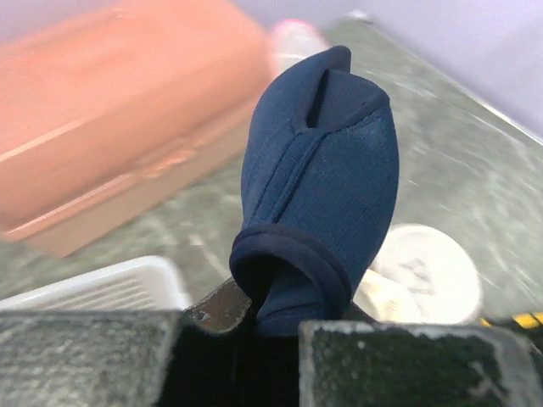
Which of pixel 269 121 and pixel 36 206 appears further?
pixel 36 206

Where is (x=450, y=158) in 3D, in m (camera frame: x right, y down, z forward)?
(0.322, -0.080, 0.631)

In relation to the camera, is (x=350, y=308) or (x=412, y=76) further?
(x=412, y=76)

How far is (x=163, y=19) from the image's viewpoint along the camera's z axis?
514 mm

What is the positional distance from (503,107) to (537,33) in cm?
15.2

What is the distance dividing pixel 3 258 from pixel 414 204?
0.630 m

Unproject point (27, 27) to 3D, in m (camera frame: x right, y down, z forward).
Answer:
(-0.320, -0.232, 0.510)

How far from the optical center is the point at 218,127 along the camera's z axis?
543 millimetres

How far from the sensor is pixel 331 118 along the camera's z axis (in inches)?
4.65

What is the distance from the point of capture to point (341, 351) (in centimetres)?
3.1

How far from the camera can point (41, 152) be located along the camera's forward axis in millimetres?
414

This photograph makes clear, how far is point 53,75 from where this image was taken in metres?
0.458

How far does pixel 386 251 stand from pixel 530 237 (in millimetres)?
237

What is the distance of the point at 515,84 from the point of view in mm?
676

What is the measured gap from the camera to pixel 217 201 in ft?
1.981

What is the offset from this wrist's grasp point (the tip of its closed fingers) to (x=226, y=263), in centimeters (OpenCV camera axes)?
(-7.3, 7.0, 39.7)

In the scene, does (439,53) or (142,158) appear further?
(439,53)

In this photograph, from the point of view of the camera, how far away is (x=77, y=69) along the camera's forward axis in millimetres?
464

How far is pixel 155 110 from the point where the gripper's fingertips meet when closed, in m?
0.378

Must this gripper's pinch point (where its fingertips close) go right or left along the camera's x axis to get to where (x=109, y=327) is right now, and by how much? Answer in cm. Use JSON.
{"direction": "left", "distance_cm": 2.3}

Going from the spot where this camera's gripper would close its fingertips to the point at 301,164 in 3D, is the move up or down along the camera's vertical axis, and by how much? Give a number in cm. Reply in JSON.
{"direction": "up", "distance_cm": 2.9}

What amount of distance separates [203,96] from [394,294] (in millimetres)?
356

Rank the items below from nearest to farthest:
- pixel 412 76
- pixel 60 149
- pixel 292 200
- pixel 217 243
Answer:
pixel 292 200
pixel 60 149
pixel 217 243
pixel 412 76

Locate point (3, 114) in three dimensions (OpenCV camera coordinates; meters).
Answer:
(-0.292, -0.098, 0.426)

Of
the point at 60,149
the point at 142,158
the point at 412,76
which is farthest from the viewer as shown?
the point at 412,76

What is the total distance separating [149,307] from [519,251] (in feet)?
1.792

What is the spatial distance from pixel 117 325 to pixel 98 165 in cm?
47.5
